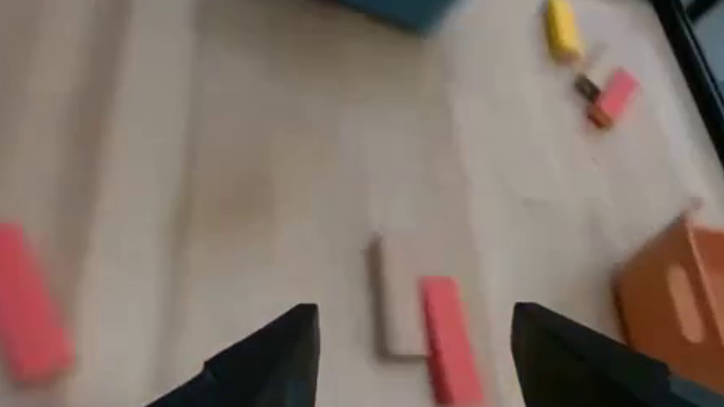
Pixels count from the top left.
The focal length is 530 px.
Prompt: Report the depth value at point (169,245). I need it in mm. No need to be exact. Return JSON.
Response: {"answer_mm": 286}

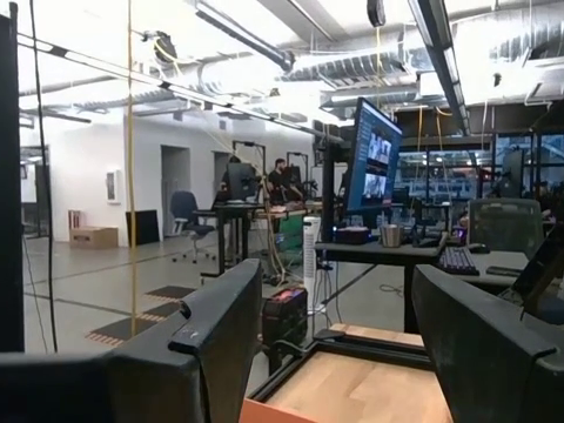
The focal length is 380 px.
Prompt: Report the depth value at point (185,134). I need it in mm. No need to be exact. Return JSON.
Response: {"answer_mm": 6325}

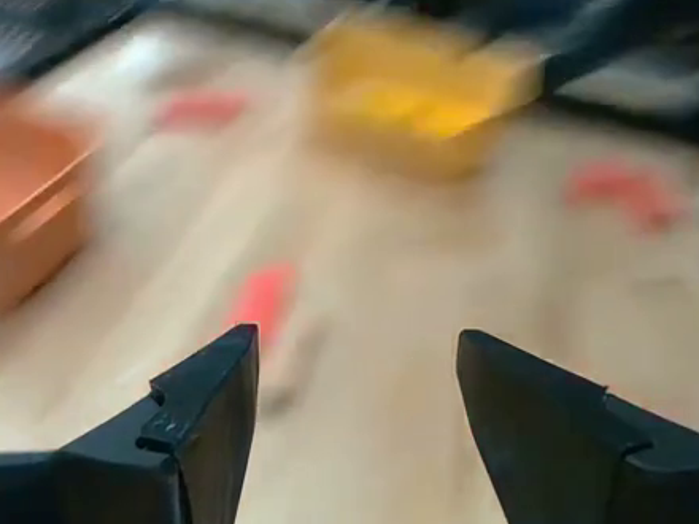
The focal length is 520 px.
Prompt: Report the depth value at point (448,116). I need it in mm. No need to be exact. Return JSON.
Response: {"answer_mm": 590}

